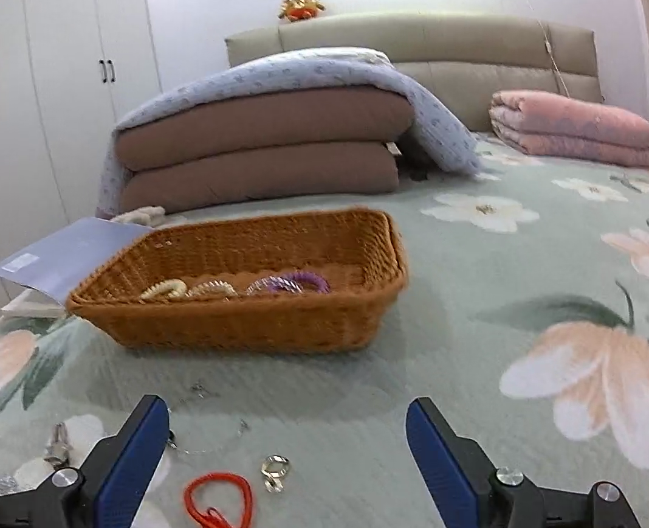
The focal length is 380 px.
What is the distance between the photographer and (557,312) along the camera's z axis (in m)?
0.29

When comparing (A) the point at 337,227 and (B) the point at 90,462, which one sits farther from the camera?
(A) the point at 337,227

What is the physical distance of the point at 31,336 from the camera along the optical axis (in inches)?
13.59

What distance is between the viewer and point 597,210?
54.7cm

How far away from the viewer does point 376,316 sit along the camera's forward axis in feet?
0.83

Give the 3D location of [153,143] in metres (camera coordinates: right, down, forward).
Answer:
(-0.354, -0.263, 0.705)

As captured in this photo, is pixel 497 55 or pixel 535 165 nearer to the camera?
pixel 535 165

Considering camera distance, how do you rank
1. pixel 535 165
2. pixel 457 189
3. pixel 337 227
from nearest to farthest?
pixel 337 227 → pixel 457 189 → pixel 535 165

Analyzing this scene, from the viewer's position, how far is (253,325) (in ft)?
0.85

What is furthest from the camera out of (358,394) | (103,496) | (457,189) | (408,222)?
(457,189)

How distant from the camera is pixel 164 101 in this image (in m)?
0.68

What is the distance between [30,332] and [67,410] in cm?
20.3

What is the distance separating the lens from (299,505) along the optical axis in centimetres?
16.4

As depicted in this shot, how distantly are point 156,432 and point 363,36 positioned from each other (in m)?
1.82

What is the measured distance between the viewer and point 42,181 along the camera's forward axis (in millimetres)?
1116

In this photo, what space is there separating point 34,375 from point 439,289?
0.41 m

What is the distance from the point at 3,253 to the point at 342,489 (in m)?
1.35

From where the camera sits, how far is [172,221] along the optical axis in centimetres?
70.1

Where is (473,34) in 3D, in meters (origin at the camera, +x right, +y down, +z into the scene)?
(0.715, -1.085, 1.417)

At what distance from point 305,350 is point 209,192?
547 millimetres

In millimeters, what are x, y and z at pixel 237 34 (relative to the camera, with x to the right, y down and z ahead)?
(-405, -1182, 1607)

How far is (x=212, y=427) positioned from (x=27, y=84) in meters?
1.54

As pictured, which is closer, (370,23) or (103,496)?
(103,496)
